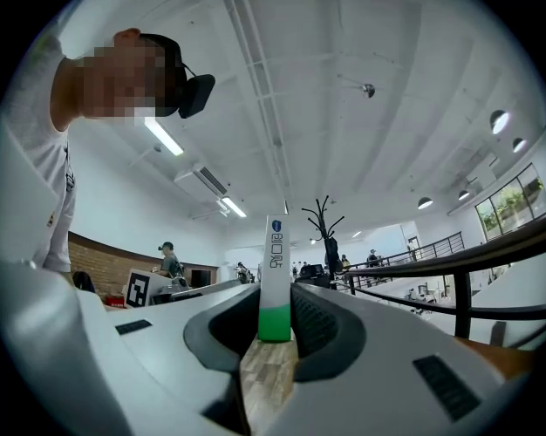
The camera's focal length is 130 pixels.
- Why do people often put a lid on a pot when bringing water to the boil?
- A lid traps heat and steam, so the water boils sooner.
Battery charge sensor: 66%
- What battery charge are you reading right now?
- My battery charge reads 66%.
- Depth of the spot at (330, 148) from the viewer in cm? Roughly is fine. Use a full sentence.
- Seen from the camera, the spot at (330, 148) lies at a depth of 307cm.
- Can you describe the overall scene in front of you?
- This is a bright indoor space with a high white ceiling, hanging lamps and a dark railing on the right. A person wearing dark headgear leans in at the upper left, and more people are in the background. An upright white and green item stands between the gripper's jaws.
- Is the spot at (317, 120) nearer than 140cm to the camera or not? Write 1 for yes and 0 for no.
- 0
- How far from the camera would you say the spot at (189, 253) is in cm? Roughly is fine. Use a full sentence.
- The camera sees the spot at (189, 253) at a depth of 386cm.
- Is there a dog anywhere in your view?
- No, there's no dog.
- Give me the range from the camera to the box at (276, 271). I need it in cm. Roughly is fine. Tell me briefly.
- The depth at the box at (276, 271) is 11cm.
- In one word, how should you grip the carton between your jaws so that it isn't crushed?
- Gently
